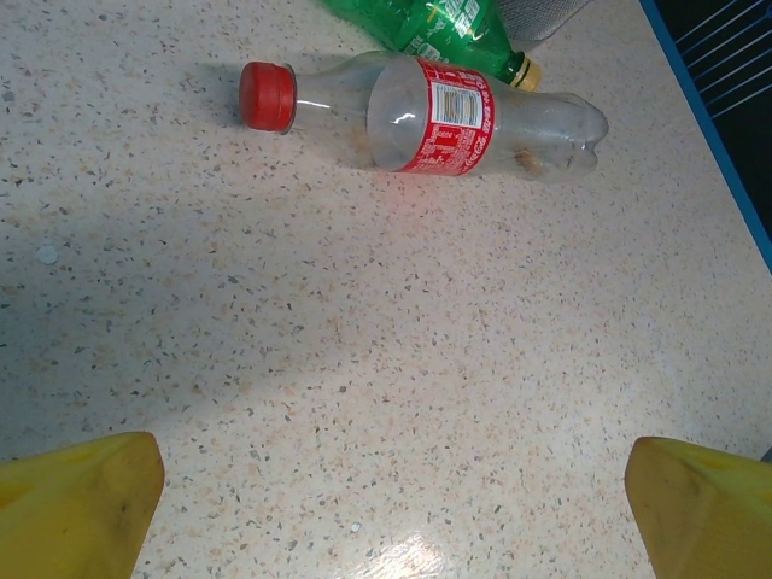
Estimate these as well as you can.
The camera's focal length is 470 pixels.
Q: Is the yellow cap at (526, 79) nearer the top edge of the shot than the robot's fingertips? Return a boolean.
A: True.
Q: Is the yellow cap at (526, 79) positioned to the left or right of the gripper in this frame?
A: Right.
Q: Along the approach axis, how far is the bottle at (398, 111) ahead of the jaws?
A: ~18.2 cm.
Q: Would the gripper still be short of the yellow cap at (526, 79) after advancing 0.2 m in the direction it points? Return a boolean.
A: True
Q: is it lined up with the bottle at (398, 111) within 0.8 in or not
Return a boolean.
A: False
